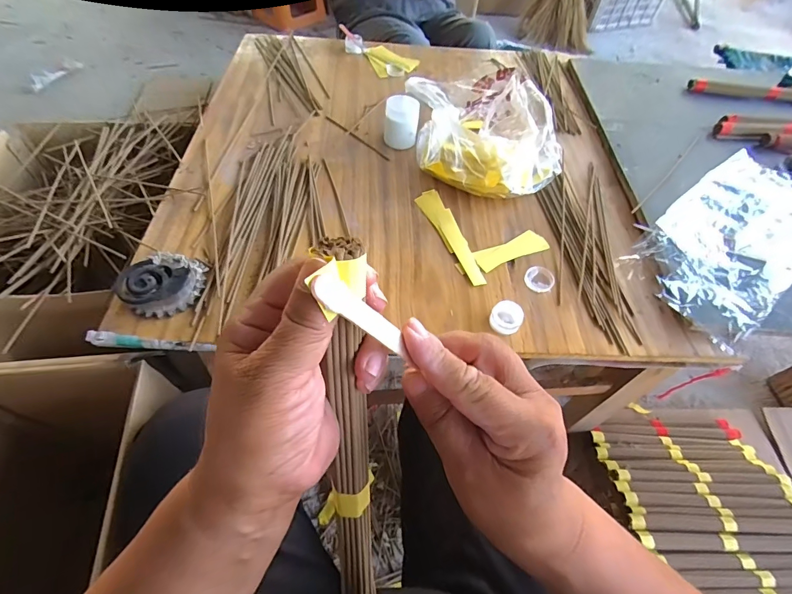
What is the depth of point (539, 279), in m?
0.533
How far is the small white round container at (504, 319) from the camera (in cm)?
48.4
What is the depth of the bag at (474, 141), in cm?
65.9
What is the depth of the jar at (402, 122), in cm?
67.4
